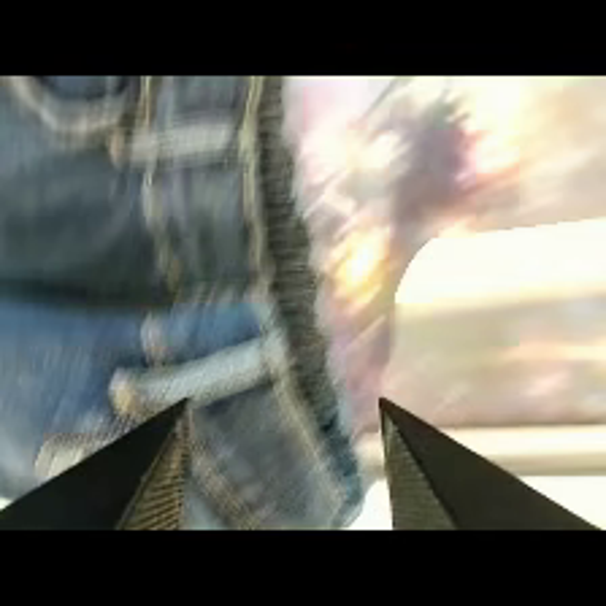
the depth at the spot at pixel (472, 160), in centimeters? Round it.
23 centimeters
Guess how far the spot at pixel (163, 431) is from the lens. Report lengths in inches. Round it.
6 inches
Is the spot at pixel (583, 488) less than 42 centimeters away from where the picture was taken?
Yes
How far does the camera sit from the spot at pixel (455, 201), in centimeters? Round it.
24 centimeters
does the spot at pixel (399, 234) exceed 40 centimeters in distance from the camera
No
